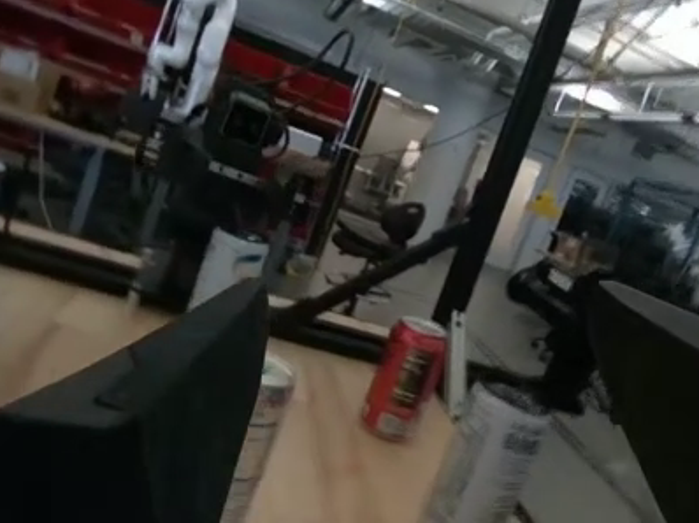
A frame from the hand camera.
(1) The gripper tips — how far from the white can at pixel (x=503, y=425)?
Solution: 29.9cm.
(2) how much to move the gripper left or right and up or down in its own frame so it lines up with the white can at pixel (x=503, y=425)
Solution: 6.3cm to the right, 20.5cm down.
